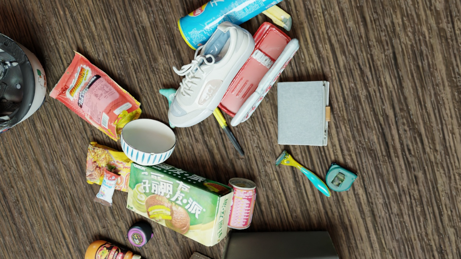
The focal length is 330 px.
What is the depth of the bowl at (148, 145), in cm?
72.3
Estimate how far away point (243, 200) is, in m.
0.686
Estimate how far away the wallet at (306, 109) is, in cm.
67.2
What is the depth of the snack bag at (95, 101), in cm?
75.7
